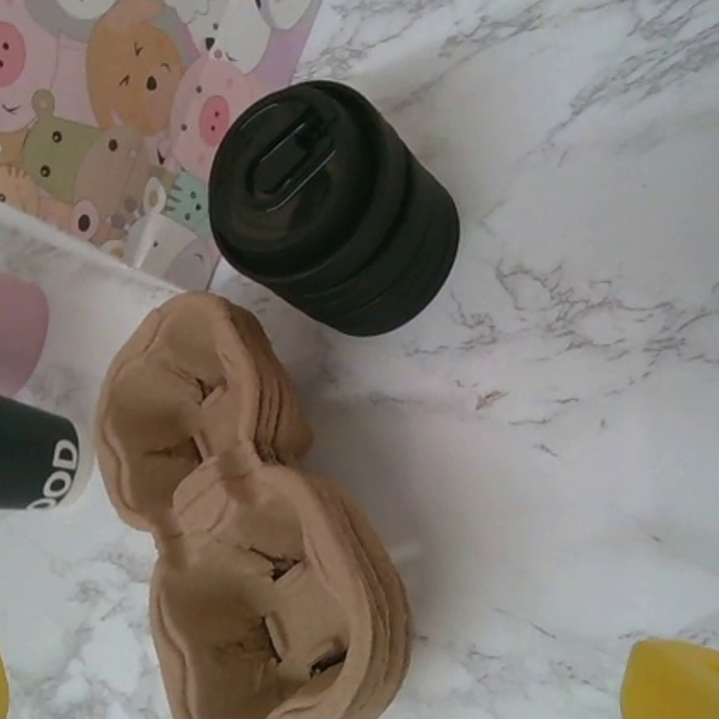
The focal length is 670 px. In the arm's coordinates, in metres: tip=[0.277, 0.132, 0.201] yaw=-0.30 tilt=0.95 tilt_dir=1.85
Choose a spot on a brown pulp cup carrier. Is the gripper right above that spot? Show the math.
Brown pulp cup carrier: at (281, 631)
Where the gripper would land: (641, 649)
Error right in the image ≈ -0.141 m
Error up in the image ≈ 0.006 m
Image right, in the arm's axes = (cos(yaw), sin(yaw)) = (cos(-0.30), sin(-0.30)) = (0.955, -0.296)
Image up, in the arm's axes = (-sin(yaw), cos(yaw)) = (0.296, 0.955)
Move = error right · image right + error up · image up = -0.141 · (0.955, -0.296) + 0.006 · (0.296, 0.955) = (-0.133, 0.047) m
New position = tip + move = (0.277, 0.132) + (-0.133, 0.047) = (0.144, 0.179) m
Distance to move = √((-0.133)² + 0.047²) = 0.141 m
Lined up (within 0.02 m)? 0.141 ≥ 0.02, so no
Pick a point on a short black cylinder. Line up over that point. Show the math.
Short black cylinder: at (331, 213)
Where the gripper would land: (641, 649)
Error right in the image ≈ -0.071 m
Error up in the image ≈ 0.160 m
Image right, in the arm's axes = (cos(yaw), sin(yaw)) = (cos(-0.30), sin(-0.30)) = (0.955, -0.296)
Image up, in the arm's axes = (-sin(yaw), cos(yaw)) = (0.296, 0.955)
Move = error right · image right + error up · image up = -0.071 · (0.955, -0.296) + 0.160 · (0.296, 0.955) = (-0.020, 0.174) m
New position = tip + move = (0.277, 0.132) + (-0.020, 0.174) = (0.257, 0.306) m
Distance to move = √((-0.020)² + 0.174²) = 0.175 m
Lined up before moving (within 0.02 m)? 0.175 ≥ 0.02, so no
